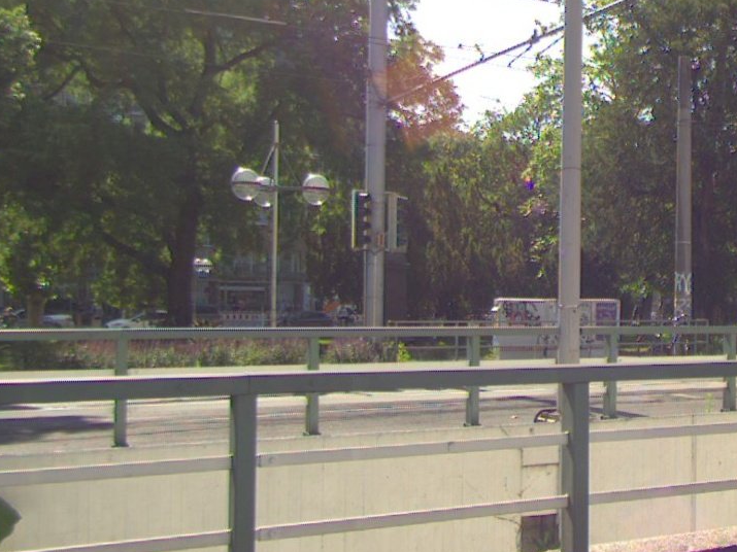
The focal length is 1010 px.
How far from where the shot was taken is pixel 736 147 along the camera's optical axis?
26475mm

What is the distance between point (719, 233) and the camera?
29.1 meters

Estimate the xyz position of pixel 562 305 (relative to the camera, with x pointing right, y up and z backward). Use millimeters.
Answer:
(1856, -273, -9608)

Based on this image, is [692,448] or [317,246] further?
[317,246]

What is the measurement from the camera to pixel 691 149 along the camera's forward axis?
27.1 metres

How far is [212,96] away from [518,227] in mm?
14940

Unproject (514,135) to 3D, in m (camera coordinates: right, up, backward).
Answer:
(7.57, 6.94, -51.91)

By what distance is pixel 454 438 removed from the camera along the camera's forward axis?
911 cm

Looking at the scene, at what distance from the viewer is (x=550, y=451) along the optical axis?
9.45m

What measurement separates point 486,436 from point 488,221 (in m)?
42.9

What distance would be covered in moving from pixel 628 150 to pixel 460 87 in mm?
9614

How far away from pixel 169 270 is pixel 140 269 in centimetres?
172

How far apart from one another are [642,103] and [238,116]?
52.7ft

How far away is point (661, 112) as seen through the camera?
2739cm

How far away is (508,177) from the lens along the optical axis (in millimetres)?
52525

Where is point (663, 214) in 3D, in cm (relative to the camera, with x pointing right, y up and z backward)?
(846, 172, -2834)

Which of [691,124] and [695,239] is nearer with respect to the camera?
[691,124]

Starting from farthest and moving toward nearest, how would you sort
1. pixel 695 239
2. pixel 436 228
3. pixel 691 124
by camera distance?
pixel 436 228, pixel 695 239, pixel 691 124

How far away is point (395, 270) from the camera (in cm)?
3540

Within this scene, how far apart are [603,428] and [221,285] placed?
65.8 meters

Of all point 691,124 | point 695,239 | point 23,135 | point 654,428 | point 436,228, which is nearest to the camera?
point 654,428

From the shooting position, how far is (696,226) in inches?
1145
